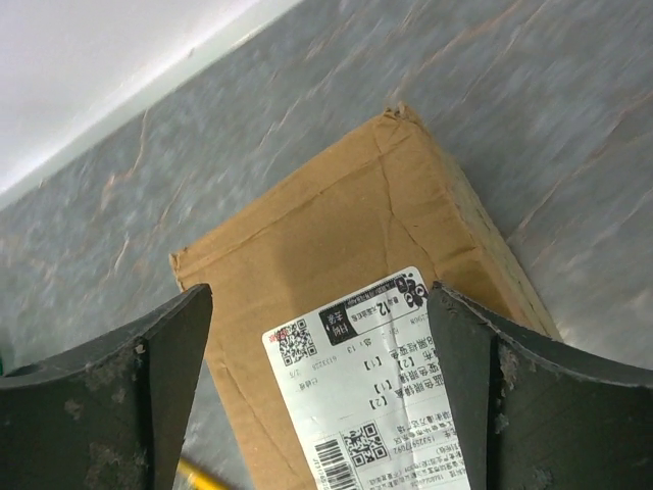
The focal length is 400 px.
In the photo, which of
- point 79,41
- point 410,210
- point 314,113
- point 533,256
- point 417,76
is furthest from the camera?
point 79,41

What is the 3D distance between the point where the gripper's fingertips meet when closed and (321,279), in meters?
0.016

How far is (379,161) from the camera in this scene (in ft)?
0.517

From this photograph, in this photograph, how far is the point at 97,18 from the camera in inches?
11.95

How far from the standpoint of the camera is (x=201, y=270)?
0.627 ft

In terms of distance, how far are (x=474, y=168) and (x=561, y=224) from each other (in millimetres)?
59

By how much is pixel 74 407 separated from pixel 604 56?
281 millimetres

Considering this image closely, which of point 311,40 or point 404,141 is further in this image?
point 311,40

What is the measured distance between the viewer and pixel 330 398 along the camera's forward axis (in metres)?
0.159

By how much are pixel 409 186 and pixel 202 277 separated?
105 mm

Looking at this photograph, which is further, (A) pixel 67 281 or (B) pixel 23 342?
(B) pixel 23 342

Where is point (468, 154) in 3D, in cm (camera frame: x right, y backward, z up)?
(9.0, -24.8, 5.7)

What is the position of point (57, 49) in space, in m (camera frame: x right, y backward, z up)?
(-0.216, -0.319, 0.159)

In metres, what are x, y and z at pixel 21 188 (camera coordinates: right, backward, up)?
(-0.348, -0.454, 0.066)

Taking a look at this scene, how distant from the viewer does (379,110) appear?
27.3 centimetres

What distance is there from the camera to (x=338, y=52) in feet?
0.941

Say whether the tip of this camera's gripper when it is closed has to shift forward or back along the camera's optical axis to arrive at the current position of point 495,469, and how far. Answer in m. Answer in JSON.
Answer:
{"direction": "back", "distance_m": 0.055}

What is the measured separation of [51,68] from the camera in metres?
0.336

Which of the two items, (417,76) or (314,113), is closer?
(417,76)

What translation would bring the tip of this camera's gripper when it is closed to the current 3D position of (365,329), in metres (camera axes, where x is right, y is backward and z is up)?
(0.018, -0.006, -0.014)

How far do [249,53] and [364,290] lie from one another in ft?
0.818

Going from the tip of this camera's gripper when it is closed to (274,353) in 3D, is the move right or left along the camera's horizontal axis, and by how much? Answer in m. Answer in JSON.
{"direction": "left", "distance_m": 0.019}

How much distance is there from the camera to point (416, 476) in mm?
149

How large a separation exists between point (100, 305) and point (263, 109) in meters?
0.255

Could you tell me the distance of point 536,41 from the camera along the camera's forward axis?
0.232 meters

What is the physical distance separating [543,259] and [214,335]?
18.6 centimetres

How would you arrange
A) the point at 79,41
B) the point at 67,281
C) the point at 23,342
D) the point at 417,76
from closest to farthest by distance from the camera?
1. the point at 417,76
2. the point at 79,41
3. the point at 67,281
4. the point at 23,342
